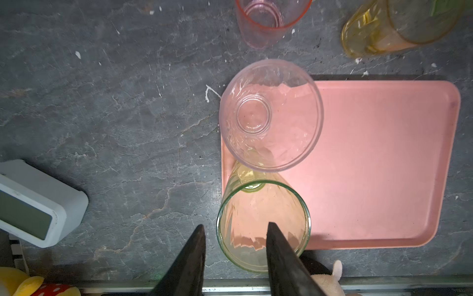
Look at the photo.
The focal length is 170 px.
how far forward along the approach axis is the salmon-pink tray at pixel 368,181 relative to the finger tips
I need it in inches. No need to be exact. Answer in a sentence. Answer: Only counting the approach direction, the salmon-pink tray at pixel 368,181 is forward of the fingertip plane by 6 in.
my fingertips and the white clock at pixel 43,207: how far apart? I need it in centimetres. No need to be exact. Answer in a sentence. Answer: The Euclidean distance from the gripper fingertips to the white clock at pixel 43,207 is 31 cm.
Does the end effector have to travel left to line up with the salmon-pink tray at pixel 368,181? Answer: nope
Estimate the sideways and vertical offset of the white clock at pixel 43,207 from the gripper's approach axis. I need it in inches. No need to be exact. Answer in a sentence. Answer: The in-plane displacement from the gripper axis to the white clock at pixel 43,207 amounts to 11 in to the left and 4 in down.
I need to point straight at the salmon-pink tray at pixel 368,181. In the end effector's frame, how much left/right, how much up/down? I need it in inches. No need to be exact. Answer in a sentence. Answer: In the end effector's frame, pointing the fingers straight at the salmon-pink tray at pixel 368,181 calls for a shift of 9 in to the right and 4 in down.
